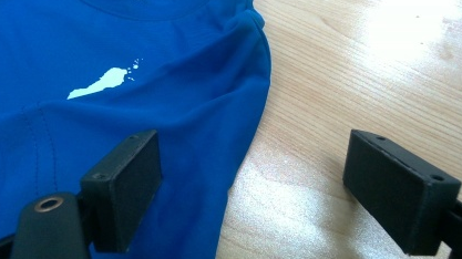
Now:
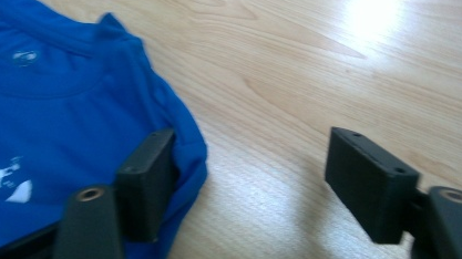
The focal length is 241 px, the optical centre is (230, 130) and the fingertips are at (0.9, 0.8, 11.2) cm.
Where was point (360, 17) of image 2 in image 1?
out of view
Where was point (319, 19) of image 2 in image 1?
out of view
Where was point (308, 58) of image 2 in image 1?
[377, 5]
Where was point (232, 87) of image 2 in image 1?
[311, 24]
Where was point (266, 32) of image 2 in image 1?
out of view
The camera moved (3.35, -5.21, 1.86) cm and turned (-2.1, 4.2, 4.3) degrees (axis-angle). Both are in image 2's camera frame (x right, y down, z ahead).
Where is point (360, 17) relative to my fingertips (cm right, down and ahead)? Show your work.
In image 1: out of view, so can't triangulate
Estimated depth ≈ 15.9 cm
Right of the camera = (x − centre x) × depth ÷ focal length = (360 − 230) × 15.9 ÷ 241 = 8.6 cm
Down from the camera = (y − centre y) × depth ÷ focal length = (17 − 130) × 15.9 ÷ 241 = -7.5 cm
Offset = (right, down, depth) − fingertips = (8.6, -7.5, 15.9) − (0.9, 0.8, 11.2) = (7.7, -8.3, 4.7) cm
Between the fingers? no
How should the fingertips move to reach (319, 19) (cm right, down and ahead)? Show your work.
In image 1: out of view, so can't triangulate
Estimated depth ≈ 15.8 cm
Right of the camera = (x − centre x) × depth ÷ focal length = (319 − 230) × 15.8 ÷ 241 = 5.8 cm
Down from the camera = (y − centre y) × depth ÷ focal length = (19 − 130) × 15.8 ÷ 241 = -7.3 cm
Offset = (right, down, depth) − fingertips = (5.8, -7.3, 15.8) − (0.9, 0.8, 11.2) = (4.9, -8.1, 4.6) cm
Between the fingers? no
